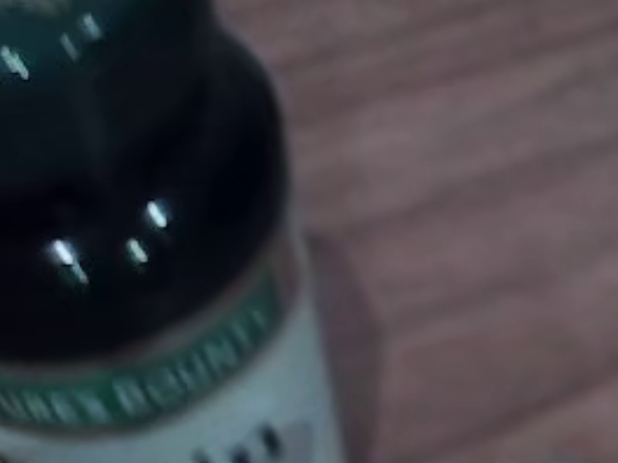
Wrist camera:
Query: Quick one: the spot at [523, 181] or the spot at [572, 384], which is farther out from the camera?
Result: spot at [523, 181]
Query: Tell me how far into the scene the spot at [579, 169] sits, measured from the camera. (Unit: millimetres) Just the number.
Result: 227
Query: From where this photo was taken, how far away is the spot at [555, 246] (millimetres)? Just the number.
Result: 216
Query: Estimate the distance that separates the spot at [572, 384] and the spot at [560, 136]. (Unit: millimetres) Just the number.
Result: 63
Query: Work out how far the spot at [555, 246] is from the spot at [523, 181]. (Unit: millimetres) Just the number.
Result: 19
